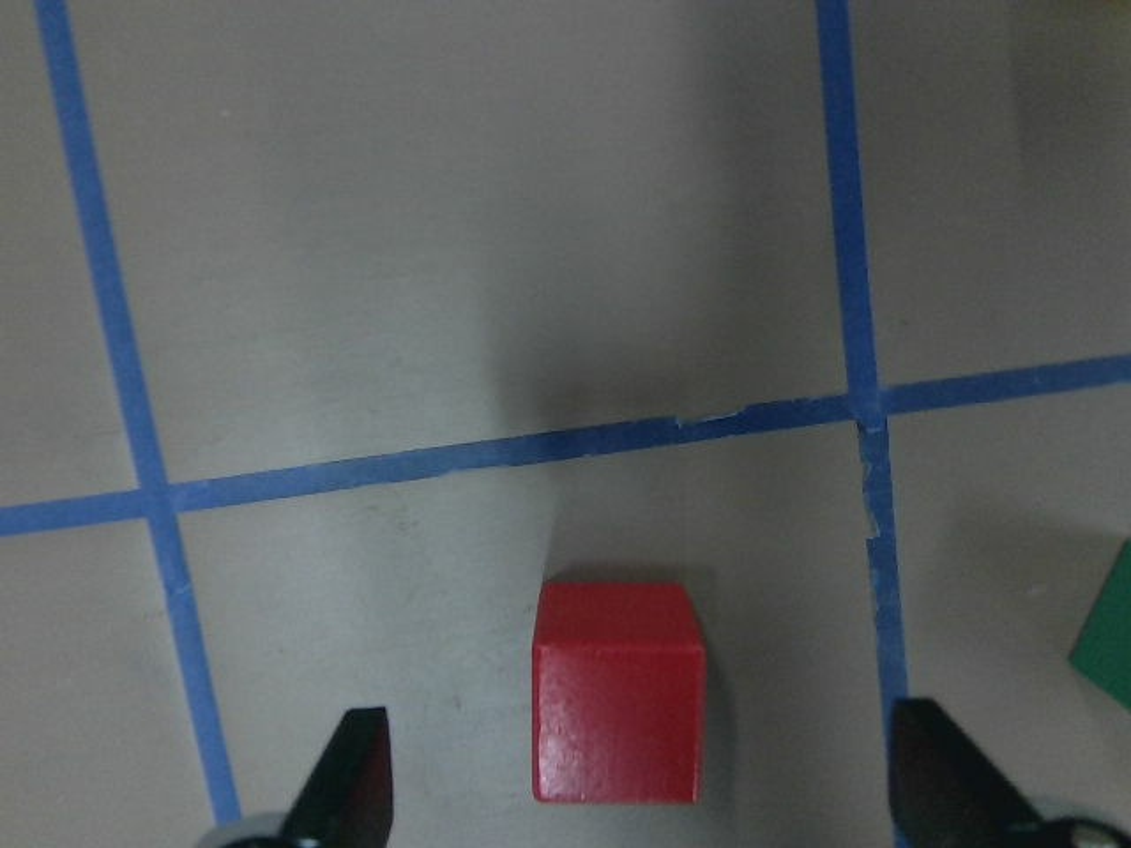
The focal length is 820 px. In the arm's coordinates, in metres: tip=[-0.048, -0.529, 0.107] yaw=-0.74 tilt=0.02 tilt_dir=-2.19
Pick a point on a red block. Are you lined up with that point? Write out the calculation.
Red block: at (619, 645)
Where the gripper would land: (608, 550)
Offset right in the image ~ 0.000 m
Offset up in the image ~ -0.015 m
Image right, in the arm's axes = (cos(yaw), sin(yaw)) = (cos(-0.74), sin(-0.74)) = (0.738, -0.674)
Image up, in the arm's axes = (-sin(yaw), cos(yaw)) = (0.674, 0.738)
Move = offset right * image right + offset up * image up = 0.000 * (0.738, -0.674) + (-0.015) * (0.674, 0.738) = (-0.010, -0.011) m
New position = tip + move = (-0.048, -0.529) + (-0.010, -0.011) = (-0.058, -0.540) m
Distance to move = sqrt((-0.010)**2 + (-0.011)**2) = 0.015 m
Lined up (within 0.02 m)? 0.015 < 0.02, so yes
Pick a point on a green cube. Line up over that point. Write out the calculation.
Green cube: at (1101, 654)
Where the gripper would land: (608, 550)
Offset right in the image ~ 0.161 m
Offset up in the image ~ -0.035 m
Image right, in the arm's axes = (cos(yaw), sin(yaw)) = (cos(-0.74), sin(-0.74)) = (0.738, -0.674)
Image up, in the arm's axes = (-sin(yaw), cos(yaw)) = (0.674, 0.738)
Move = offset right * image right + offset up * image up = 0.161 * (0.738, -0.674) + (-0.035) * (0.674, 0.738) = (0.095, -0.134) m
New position = tip + move = (-0.048, -0.529) + (0.095, -0.134) = (0.047, -0.663) m
Distance to move = sqrt(0.095**2 + (-0.134)**2) = 0.164 m
Lined up already (within 0.02 m)? 0.164 >= 0.02, so no
